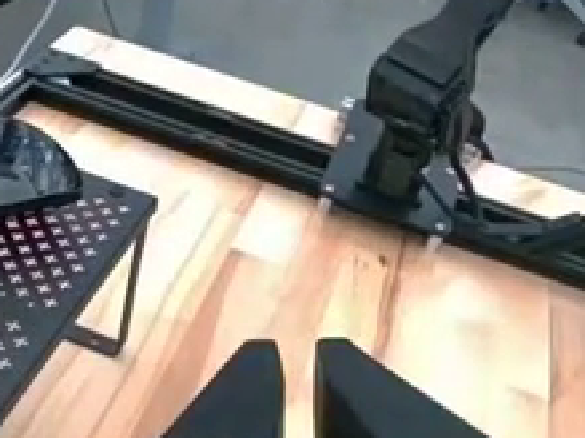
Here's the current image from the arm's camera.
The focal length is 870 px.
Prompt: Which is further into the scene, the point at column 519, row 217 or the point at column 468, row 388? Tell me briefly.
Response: The point at column 519, row 217 is further away.

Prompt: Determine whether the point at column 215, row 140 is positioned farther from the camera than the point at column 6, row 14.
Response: No

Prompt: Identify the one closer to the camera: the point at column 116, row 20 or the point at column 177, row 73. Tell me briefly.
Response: Looks like the point at column 177, row 73.

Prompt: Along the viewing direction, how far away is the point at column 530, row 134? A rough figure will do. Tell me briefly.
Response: The camera is 3093 mm from the point at column 530, row 134.

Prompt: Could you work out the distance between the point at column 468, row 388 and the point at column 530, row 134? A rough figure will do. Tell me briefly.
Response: roughly 2552 mm

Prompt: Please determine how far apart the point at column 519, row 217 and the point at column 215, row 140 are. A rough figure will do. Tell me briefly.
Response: Straight line: 304 mm.

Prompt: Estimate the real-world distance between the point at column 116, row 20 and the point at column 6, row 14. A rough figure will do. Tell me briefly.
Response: Close to 366 mm.

